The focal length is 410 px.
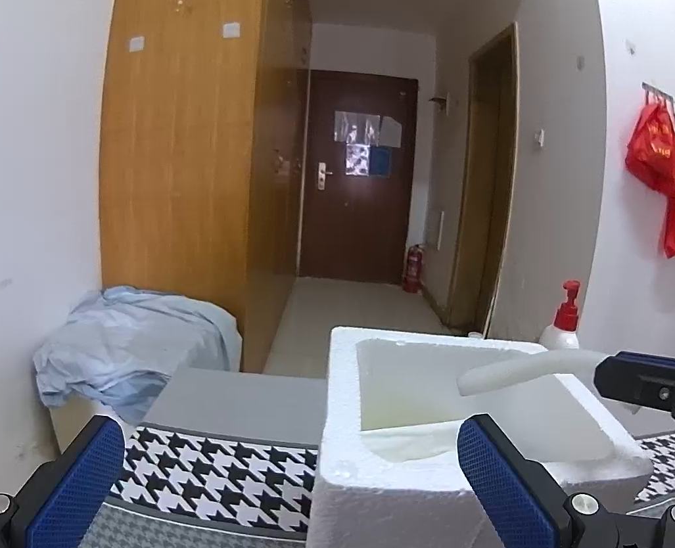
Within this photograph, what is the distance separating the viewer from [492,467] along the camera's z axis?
0.09 m

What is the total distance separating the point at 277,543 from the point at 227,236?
1201 millimetres

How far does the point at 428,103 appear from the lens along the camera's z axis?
363.0 cm

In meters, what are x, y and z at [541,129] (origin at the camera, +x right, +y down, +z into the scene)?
(0.992, -0.696, 1.677)

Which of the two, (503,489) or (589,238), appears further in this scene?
(589,238)

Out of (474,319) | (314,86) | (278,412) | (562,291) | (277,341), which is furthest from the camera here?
(314,86)

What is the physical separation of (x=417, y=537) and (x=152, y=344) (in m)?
1.10

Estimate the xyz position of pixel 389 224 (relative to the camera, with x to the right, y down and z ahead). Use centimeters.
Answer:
(51.0, -48.3, 391.3)

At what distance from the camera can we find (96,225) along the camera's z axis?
4.306ft

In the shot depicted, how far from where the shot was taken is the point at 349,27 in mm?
3455

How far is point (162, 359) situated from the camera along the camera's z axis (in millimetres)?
1031

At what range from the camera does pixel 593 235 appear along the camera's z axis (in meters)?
1.29

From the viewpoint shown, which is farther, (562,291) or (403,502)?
(562,291)

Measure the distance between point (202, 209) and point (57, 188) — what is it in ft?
1.68

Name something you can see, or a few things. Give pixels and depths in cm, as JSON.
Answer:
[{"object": "wardrobe", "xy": [188, 73], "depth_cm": 121.9}]

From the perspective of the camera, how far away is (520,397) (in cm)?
28.4

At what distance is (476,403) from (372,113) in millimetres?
3746

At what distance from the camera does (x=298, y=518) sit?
29.9 centimetres
